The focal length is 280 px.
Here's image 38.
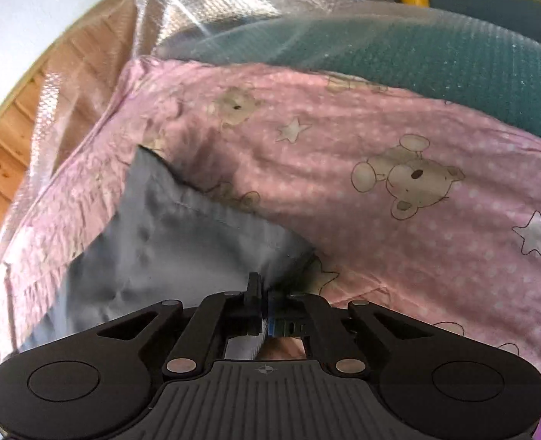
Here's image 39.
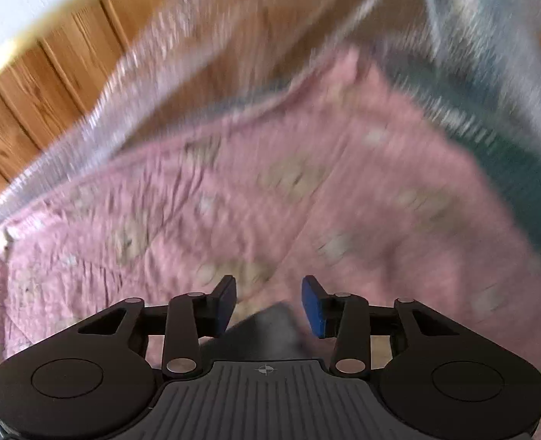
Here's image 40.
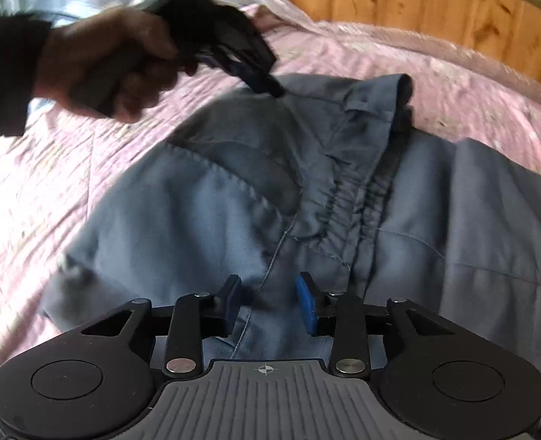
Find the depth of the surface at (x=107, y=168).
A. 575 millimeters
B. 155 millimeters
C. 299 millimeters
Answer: C
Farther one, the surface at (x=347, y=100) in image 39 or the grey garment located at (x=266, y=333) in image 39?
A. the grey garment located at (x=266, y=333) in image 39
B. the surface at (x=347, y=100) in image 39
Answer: B
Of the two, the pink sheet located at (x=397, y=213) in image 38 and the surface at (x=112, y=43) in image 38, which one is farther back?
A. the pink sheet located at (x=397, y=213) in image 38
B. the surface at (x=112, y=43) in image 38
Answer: B
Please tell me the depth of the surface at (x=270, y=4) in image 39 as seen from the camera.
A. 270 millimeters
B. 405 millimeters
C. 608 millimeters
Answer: A
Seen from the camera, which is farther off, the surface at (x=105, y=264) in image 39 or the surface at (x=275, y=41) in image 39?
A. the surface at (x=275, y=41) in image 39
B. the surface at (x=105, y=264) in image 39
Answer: A
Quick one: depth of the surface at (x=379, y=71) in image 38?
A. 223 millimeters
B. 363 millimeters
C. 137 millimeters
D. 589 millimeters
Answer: A
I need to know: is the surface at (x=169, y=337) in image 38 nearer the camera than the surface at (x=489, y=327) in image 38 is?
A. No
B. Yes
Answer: B
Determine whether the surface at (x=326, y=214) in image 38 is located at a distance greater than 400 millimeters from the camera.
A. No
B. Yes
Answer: A
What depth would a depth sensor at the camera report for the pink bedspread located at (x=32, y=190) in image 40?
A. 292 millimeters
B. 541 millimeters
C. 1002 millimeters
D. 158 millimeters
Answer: A
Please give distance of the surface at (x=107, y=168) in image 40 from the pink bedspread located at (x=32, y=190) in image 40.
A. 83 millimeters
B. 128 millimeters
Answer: B
